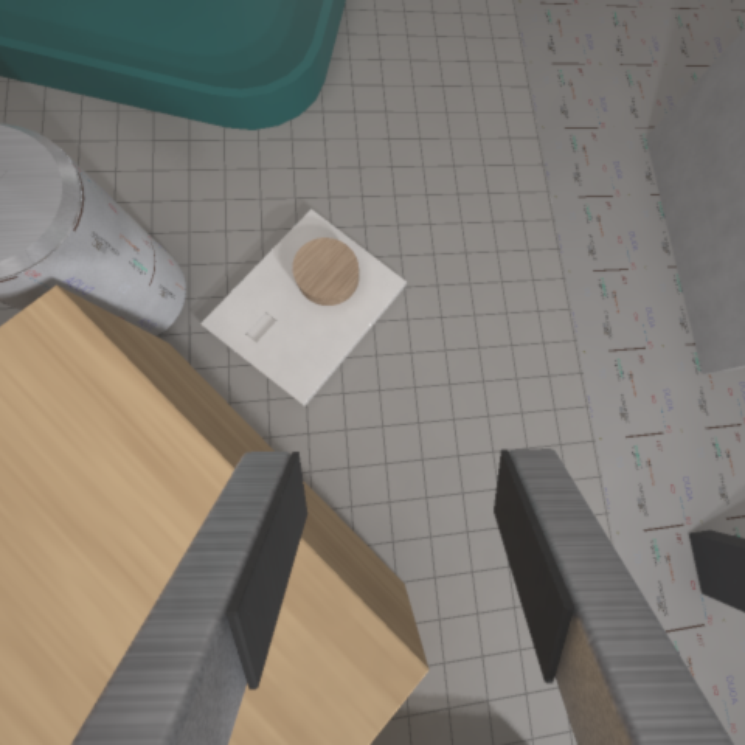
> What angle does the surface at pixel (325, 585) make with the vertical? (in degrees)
90 deg
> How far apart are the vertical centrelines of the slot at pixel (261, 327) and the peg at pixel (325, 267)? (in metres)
0.058 m
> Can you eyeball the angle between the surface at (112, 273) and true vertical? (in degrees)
0 deg
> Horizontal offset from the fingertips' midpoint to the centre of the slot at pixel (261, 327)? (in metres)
0.120 m
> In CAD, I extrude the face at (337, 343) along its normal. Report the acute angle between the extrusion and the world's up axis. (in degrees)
0 deg
